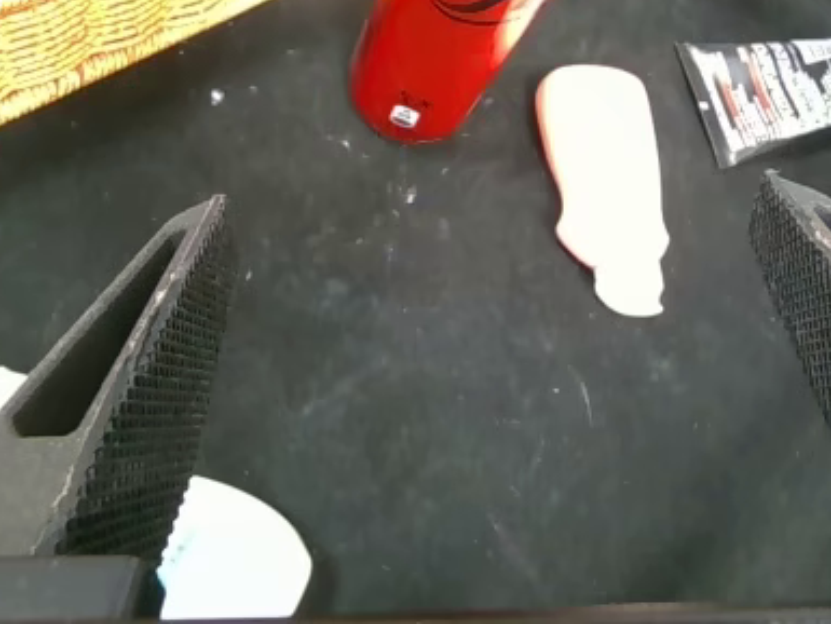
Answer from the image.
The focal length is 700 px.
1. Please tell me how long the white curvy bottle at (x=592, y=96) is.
11.6 centimeters
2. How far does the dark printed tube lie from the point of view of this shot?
37.4 centimeters
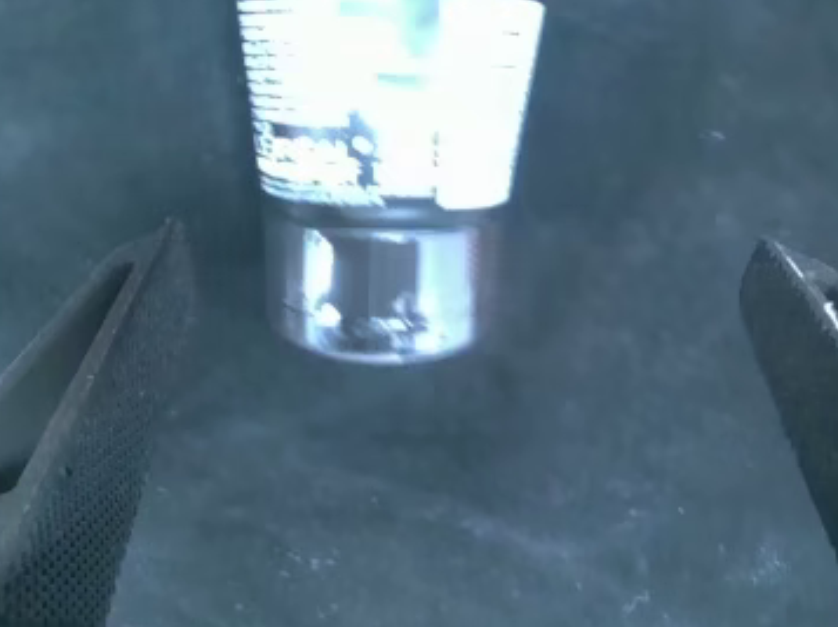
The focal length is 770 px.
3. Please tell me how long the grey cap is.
4.3 centimeters
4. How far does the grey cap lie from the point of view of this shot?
14.2 centimeters
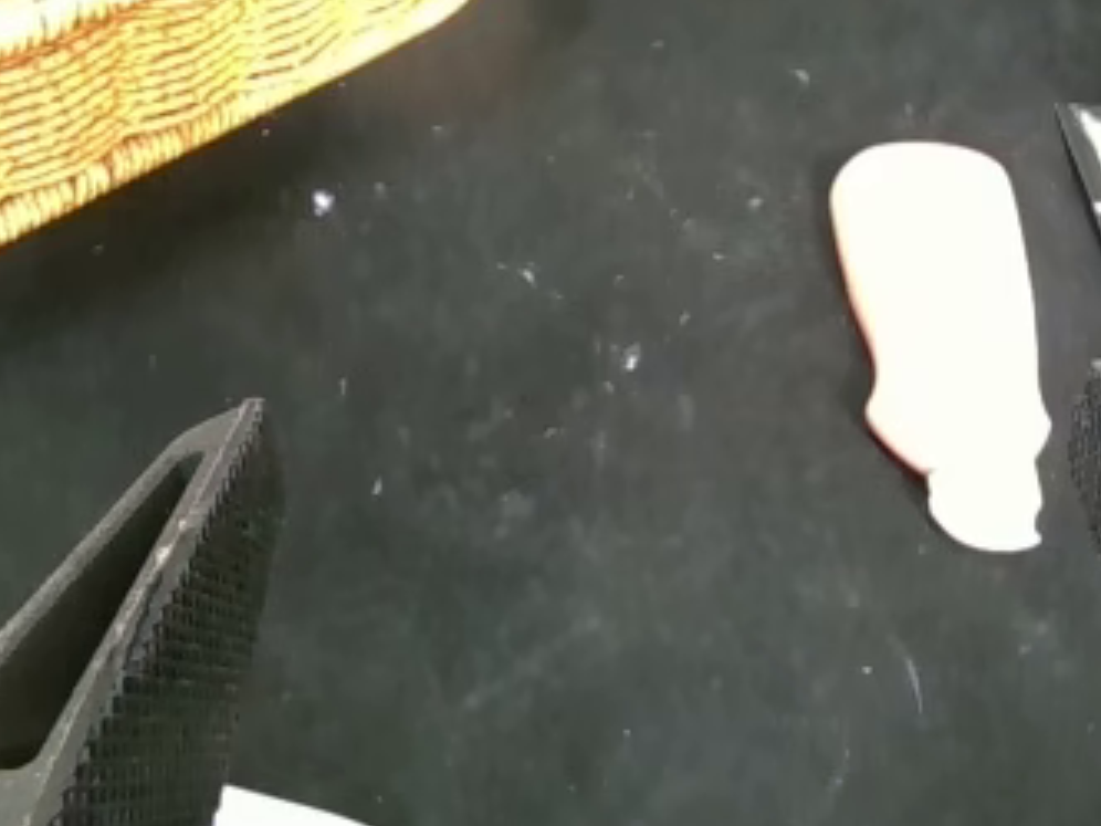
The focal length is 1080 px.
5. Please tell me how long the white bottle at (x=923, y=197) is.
11.7 centimeters
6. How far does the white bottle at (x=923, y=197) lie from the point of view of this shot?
30.0 centimeters
